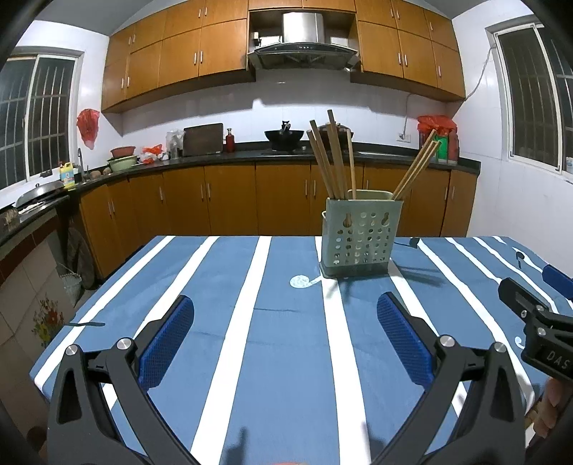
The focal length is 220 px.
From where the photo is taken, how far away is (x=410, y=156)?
6.051ft

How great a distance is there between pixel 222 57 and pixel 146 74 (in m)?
0.742

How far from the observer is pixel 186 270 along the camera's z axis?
0.389 meters

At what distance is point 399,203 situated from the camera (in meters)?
0.324

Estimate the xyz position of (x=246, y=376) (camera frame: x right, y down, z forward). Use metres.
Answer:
(-0.042, 0.155, 0.200)

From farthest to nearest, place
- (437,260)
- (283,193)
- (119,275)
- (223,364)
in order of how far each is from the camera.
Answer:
(283,193), (437,260), (119,275), (223,364)

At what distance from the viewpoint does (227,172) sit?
1456mm

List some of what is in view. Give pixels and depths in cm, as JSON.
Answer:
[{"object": "blue striped tablecloth", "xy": [286, 357], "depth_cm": 22.5}, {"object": "pale green perforated utensil holder", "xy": [360, 238], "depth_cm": 35.1}]

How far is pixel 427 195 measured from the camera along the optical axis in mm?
1460

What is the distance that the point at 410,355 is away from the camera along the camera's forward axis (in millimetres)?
70

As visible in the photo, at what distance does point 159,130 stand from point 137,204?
86.1 cm

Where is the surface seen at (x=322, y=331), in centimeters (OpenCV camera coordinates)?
(4.7, 12.8, 26.3)

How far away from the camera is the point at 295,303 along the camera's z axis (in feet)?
1.036

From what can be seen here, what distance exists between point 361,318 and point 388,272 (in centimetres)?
14.0

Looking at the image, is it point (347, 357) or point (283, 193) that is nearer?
point (347, 357)

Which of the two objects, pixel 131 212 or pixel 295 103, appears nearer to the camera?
pixel 131 212

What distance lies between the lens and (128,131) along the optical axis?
6.006 ft

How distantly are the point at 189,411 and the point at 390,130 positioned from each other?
2.279 metres
